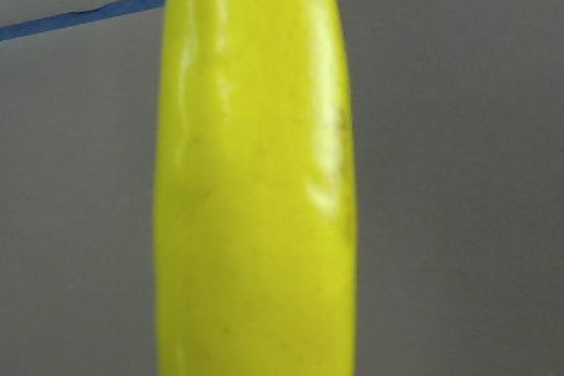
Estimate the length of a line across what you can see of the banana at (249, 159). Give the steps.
Physical size: about 3.5 cm
Edges: (157, 159), (353, 159)
Size in the image = 353 - 157 = 196 px
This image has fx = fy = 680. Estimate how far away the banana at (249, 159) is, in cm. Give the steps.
Distance from the camera = focal length * physical size / size in the image = 680 * 3.5 / 196 = 12.1 cm
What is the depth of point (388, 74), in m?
0.353
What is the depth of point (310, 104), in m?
0.119
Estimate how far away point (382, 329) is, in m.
0.333
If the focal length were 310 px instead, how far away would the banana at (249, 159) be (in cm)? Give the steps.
Distance from the camera = focal length * physical size / size in the image = 310 * 3.5 / 196 = 5.5 cm
